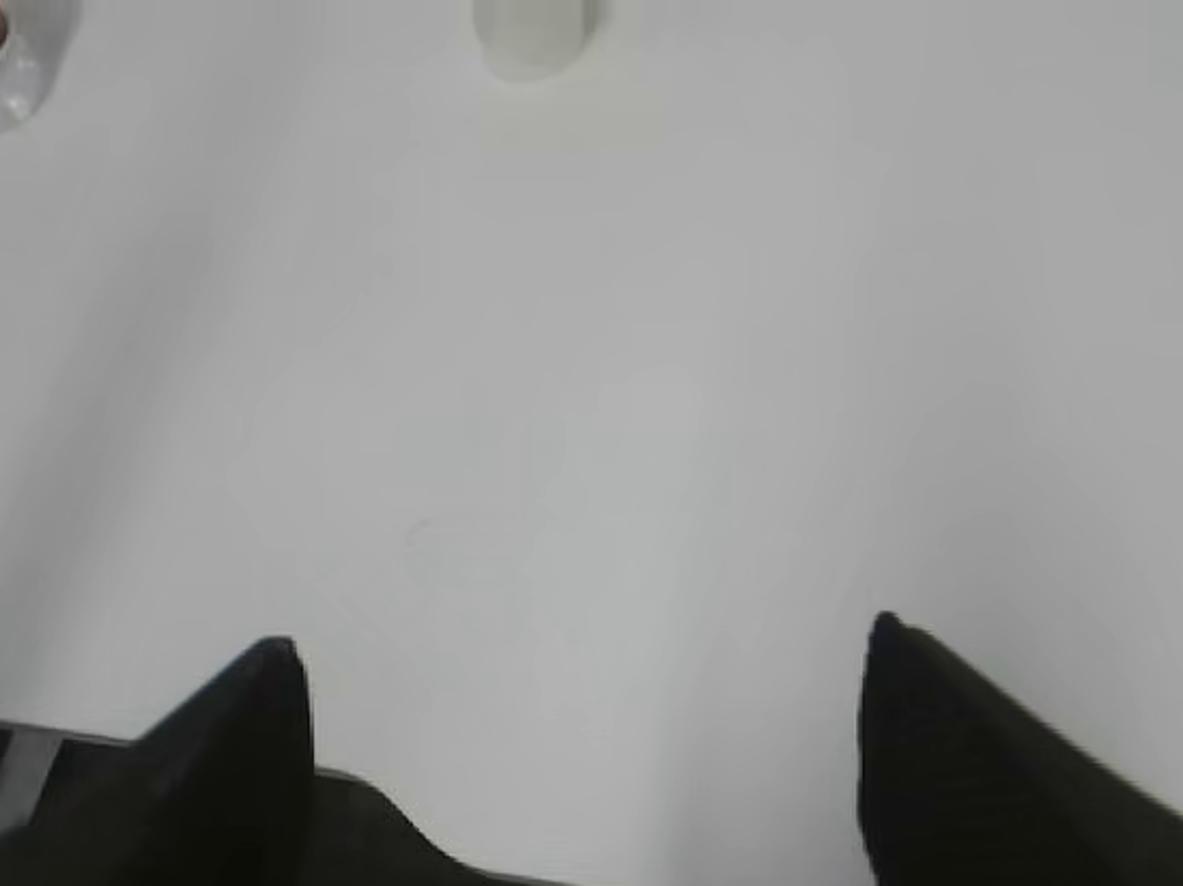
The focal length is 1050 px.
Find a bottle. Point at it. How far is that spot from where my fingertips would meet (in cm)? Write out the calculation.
Where the fingertips would meet: pixel (584, 698), depth ~ 12.1 cm
Bottle: pixel (534, 37), depth ~ 51.8 cm
Ahead = object depth - fingertip depth = 51.8 - 12.1 = 39.7 cm
Right of the fingertips ~ -2.8 cm
Down from the fingertips ~ -24.0 cm
Total distance = sqrt(ahead**2 + right**2 + down**2) = sqrt(39.7**2 + (-2.8)**2 + (-24.0)**2) = 46.5 cm
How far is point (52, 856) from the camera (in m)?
0.076
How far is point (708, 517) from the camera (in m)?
0.409
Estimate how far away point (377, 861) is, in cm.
36.2
